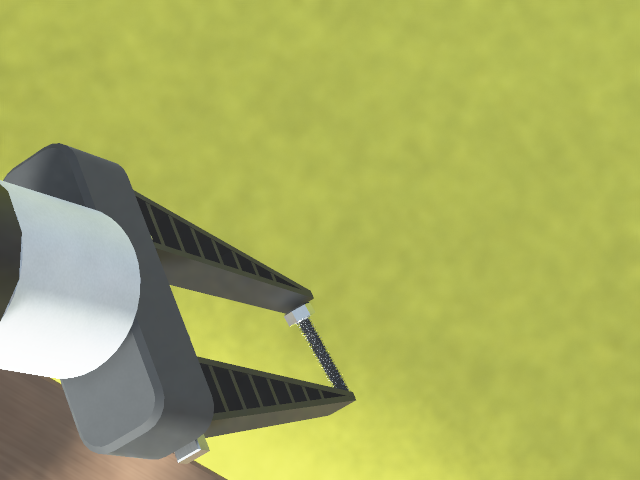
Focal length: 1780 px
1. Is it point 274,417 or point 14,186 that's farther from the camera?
Point 274,417, by depth.
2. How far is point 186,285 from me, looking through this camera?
Looks like 0.588 m.
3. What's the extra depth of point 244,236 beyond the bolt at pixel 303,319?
1.249 m, approximately.
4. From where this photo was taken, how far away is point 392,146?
The depth is 1.896 m.
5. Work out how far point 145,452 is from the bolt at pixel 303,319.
Looks like 0.140 m.
